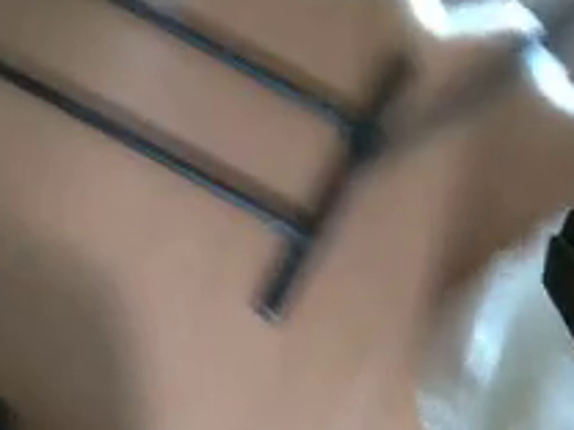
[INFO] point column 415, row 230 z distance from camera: 49.8 inches.
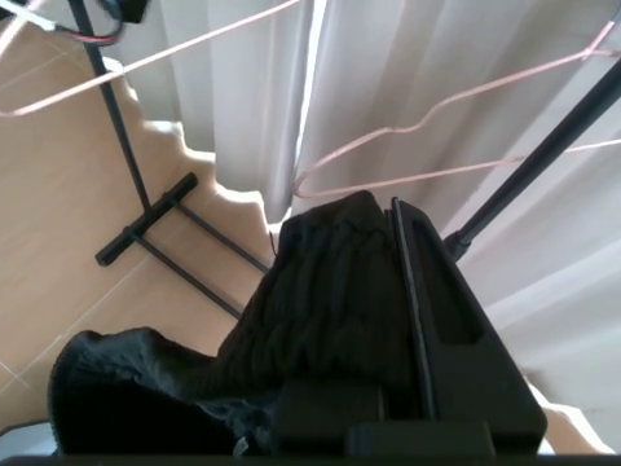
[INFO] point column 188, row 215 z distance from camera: 55.0 inches.
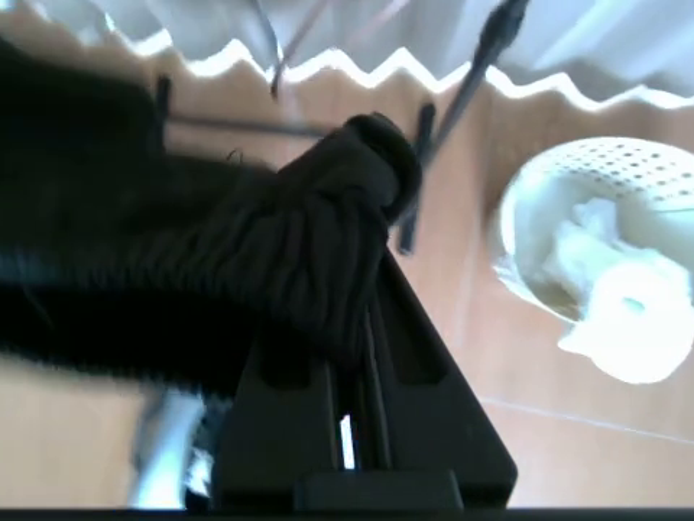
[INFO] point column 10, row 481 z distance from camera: 48.9 inches.
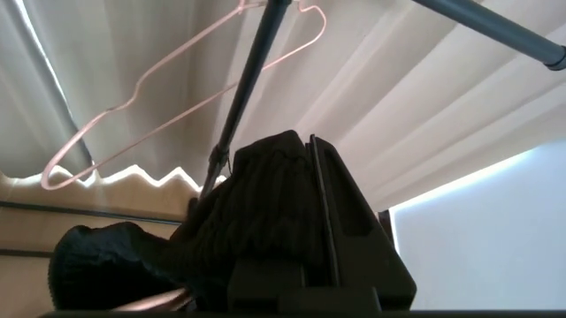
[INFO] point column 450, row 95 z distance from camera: 29.3 inches.
